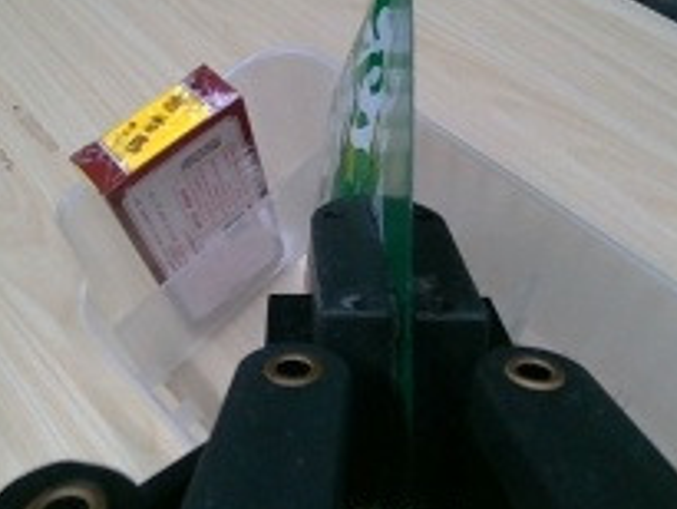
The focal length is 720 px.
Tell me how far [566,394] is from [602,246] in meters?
0.191

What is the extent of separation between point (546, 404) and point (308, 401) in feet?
0.072

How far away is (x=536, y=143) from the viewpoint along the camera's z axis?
0.380 m

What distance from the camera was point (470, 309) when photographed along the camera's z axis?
80 mm

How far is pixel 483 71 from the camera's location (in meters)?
0.407

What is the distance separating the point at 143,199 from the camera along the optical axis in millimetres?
247

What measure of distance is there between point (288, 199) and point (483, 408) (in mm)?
248

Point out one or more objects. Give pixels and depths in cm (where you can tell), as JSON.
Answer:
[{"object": "box", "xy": [186, 190], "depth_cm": 25.9}, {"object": "bag", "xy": [388, 51]}, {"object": "bin", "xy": [662, 335], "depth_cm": 25.4}]

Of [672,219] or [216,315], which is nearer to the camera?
[216,315]

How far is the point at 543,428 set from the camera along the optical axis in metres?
0.065

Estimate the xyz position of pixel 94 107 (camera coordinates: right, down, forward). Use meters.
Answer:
(-0.147, -0.088, 0.417)

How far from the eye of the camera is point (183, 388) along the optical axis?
0.326 metres

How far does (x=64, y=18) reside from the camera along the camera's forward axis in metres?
0.458

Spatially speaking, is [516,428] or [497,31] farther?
[497,31]

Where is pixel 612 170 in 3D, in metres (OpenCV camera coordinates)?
(0.138, -0.043, 0.368)

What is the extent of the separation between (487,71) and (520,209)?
0.543 feet

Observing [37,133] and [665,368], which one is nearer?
[665,368]

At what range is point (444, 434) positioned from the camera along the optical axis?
0.265 ft
